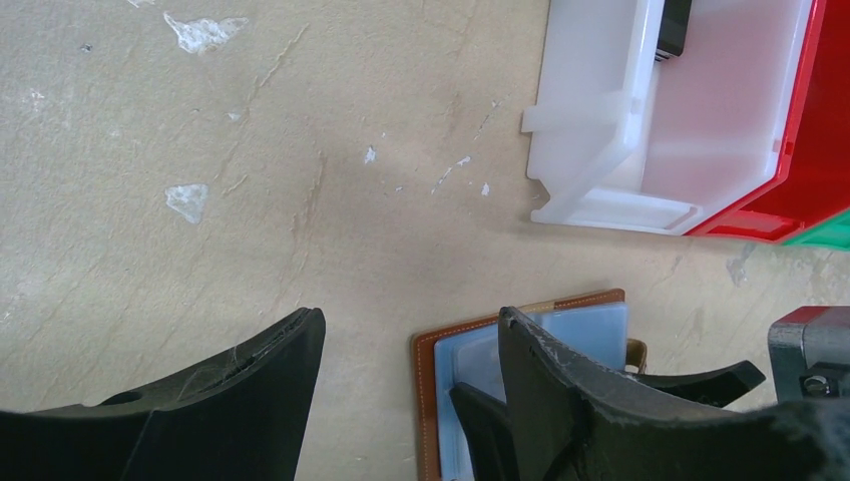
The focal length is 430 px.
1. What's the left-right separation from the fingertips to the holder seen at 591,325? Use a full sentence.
The horizontal offset in the image from the tool tip to the holder seen at 591,325 is 11.6 centimetres right.
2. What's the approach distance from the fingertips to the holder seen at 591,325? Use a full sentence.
Along the tool axis, the holder seen at 591,325 sits beyond the tool tip by 7.4 centimetres.
